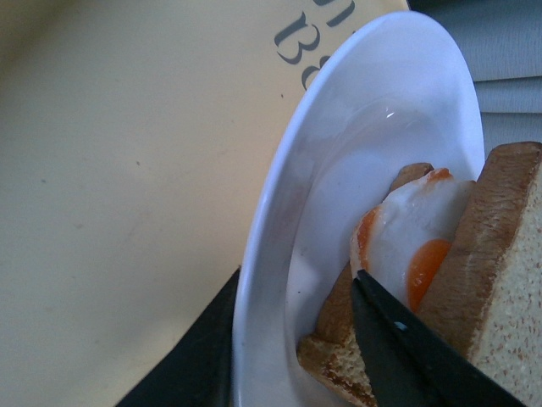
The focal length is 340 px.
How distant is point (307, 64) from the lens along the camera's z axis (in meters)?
0.14

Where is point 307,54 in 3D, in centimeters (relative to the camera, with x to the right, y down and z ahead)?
(1.5, -6.2, 13.5)

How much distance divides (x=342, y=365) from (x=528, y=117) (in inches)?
9.29

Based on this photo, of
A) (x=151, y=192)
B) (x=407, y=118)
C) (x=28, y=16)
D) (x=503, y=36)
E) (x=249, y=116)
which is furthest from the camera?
(x=503, y=36)

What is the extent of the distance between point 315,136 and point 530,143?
0.12 m

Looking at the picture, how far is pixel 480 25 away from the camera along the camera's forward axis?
205mm

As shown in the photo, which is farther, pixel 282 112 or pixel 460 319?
pixel 282 112

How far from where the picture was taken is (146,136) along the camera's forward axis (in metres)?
0.10

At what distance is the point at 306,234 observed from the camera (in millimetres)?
123

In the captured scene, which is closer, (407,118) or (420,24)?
(420,24)

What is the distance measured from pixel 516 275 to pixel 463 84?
0.09 metres

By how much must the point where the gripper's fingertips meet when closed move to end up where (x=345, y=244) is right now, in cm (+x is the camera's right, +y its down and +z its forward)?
(2.2, -0.6, 3.7)

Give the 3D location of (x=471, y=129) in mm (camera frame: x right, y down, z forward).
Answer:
(106, -42, 177)

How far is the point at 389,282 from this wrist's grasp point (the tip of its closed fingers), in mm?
41

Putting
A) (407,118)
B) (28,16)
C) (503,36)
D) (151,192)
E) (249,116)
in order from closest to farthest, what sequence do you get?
(28,16), (151,192), (249,116), (407,118), (503,36)

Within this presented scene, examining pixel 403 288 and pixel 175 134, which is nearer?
pixel 175 134

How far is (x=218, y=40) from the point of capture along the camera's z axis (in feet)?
0.36

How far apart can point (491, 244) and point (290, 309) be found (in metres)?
0.07

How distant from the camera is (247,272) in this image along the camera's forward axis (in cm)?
8.1

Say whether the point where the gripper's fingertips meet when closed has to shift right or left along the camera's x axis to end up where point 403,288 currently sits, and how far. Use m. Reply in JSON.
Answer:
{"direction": "right", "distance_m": 0.040}

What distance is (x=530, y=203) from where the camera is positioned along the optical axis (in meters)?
0.13

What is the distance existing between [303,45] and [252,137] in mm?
46

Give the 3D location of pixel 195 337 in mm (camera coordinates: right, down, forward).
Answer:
(-16, 28, 72)

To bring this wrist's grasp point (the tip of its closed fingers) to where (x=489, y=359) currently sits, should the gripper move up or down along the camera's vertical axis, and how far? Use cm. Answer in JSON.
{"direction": "down", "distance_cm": 2.7}

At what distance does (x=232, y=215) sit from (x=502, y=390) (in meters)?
0.09

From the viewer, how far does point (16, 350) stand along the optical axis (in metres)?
0.07

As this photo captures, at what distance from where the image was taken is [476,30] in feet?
0.68
